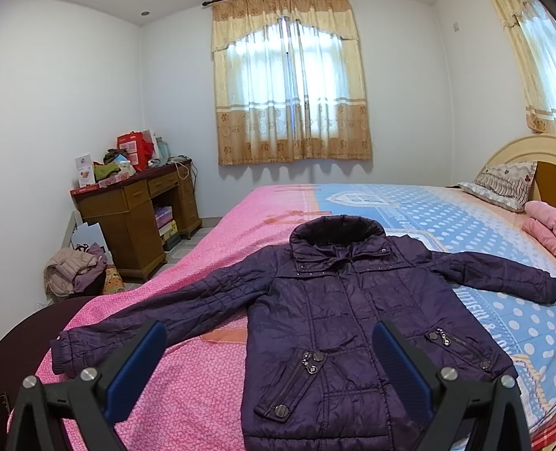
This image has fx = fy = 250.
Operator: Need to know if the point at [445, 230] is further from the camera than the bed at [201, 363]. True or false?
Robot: True
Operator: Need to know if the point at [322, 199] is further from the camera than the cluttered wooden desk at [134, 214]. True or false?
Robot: False
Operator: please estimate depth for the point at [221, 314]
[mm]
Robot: 385 millimetres.
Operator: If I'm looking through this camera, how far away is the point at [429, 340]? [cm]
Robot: The point at [429, 340] sits about 28.6 centimetres away.
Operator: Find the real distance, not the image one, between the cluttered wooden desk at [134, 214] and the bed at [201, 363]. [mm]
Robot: Roughly 1479 millimetres in a straight line.
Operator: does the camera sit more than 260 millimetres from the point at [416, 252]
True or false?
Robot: True
